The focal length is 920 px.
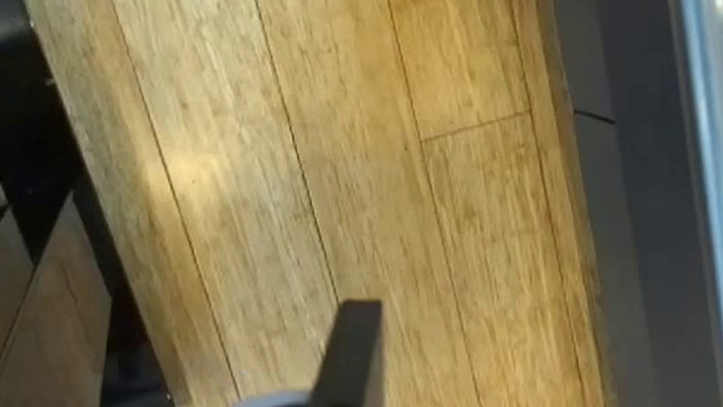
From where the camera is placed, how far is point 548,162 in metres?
1.076

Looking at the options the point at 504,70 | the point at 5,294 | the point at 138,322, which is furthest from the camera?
the point at 504,70

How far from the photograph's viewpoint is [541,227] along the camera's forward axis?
109.1 cm

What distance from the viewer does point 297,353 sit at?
1060mm

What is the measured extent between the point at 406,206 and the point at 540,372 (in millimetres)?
283

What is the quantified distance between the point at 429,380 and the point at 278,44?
1.417 feet

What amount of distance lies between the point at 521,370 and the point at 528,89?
0.347m

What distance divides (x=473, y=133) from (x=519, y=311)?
230mm

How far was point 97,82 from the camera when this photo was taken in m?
0.957

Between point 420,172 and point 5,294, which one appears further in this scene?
point 420,172

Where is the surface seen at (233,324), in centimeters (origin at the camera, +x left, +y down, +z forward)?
(14.0, 13.6, 103.8)

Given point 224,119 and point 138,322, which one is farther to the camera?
point 224,119

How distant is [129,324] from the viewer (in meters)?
0.868

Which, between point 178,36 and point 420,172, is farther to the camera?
point 420,172

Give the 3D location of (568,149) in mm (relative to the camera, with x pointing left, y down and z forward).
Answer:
(-247, -64, 1078)

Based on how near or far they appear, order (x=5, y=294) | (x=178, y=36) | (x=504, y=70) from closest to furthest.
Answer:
(x=5, y=294) → (x=178, y=36) → (x=504, y=70)

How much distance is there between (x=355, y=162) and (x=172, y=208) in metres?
0.201

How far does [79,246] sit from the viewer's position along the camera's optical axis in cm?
74.8

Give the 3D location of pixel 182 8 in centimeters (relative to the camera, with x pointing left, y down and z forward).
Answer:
(17.9, -19.8, 96.0)

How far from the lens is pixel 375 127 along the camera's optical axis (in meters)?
1.025

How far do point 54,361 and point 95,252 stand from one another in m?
0.324

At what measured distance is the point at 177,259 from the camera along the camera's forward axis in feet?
3.315

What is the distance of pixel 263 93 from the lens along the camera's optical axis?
0.993m
